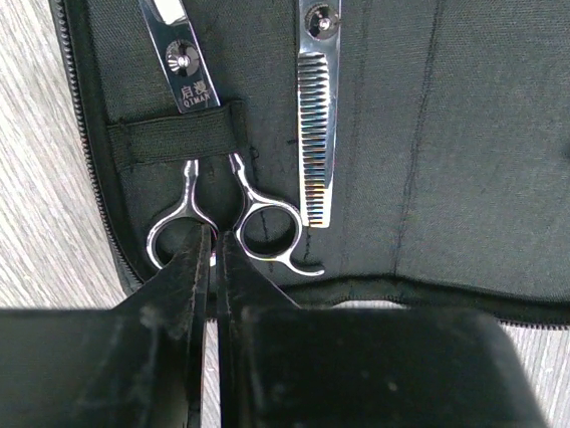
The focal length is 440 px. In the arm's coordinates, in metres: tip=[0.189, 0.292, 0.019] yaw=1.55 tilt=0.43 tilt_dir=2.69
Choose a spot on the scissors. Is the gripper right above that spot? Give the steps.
Scissors: pixel (166, 18)
Going straight down, the gripper lands at: (212, 232)
Error right in the image ≈ -0.012 m
Error up in the image ≈ 0.072 m
Image right, in the arm's axes = (cos(yaw), sin(yaw)) = (cos(1.55), sin(1.55)) = (0.021, 1.000)
Image up, in the arm's axes = (-sin(yaw), cos(yaw)) = (-1.000, 0.021)
Move = error right * image right + error up * image up = -0.012 * (0.021, 1.000) + 0.072 * (-1.000, 0.021) = (-0.072, -0.010) m
New position = tip + move = (0.189, 0.292) + (-0.072, -0.010) = (0.117, 0.282) m
Length of the move = sqrt((-0.072)^2 + (-0.010)^2) = 0.073 m
Lined up (within 0.02 m)? 0.073 >= 0.02, so no
